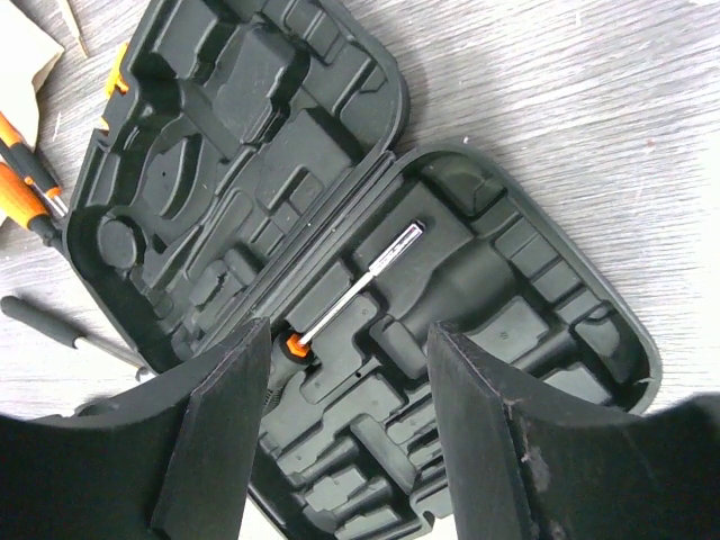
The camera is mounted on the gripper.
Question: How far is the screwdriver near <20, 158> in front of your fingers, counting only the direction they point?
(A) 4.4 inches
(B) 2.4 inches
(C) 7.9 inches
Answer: (C) 7.9 inches

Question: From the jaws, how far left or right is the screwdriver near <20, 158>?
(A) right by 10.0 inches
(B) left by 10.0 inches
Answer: (B) left by 10.0 inches

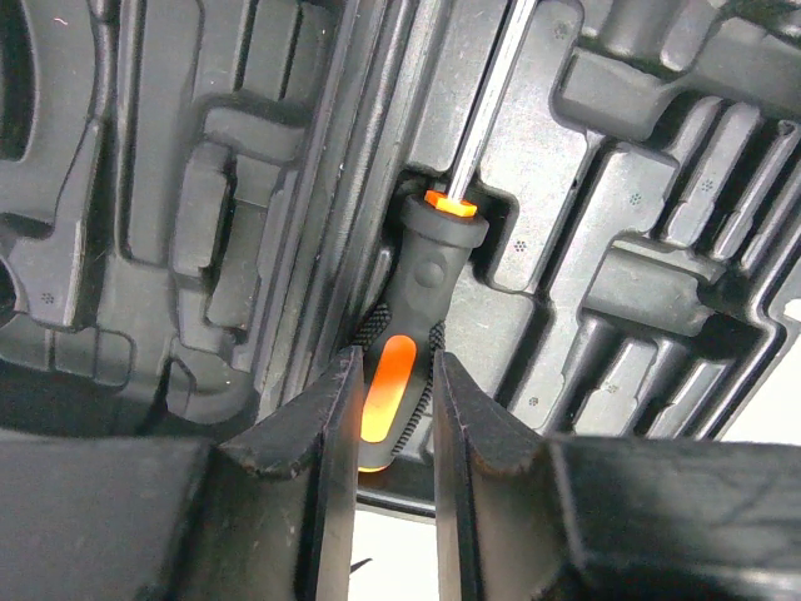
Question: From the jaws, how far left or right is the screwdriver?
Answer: Right by 0.1 inches.

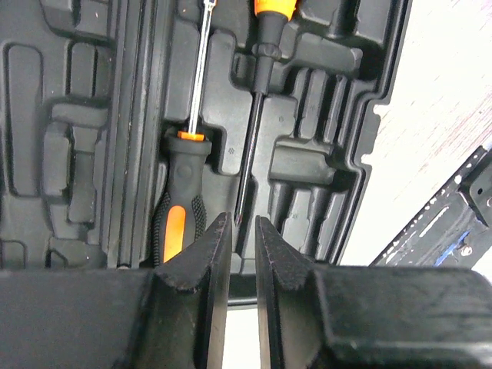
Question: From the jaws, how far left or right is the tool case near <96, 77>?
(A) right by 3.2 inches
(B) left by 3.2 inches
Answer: (B) left by 3.2 inches

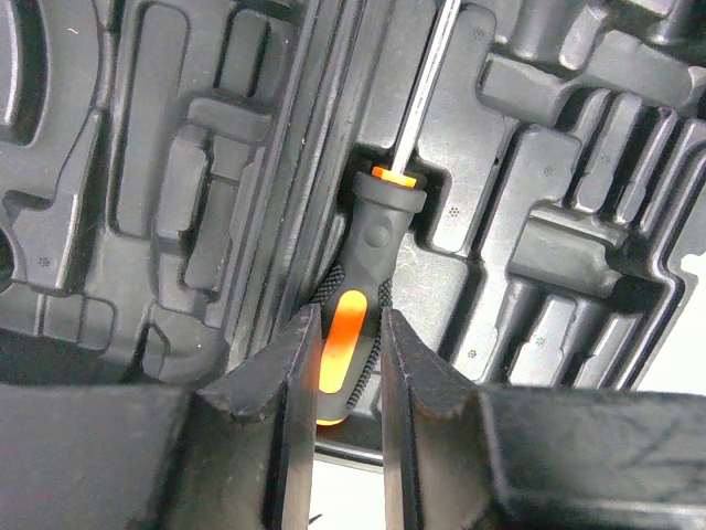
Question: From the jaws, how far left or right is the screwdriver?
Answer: Right by 0.1 inches.

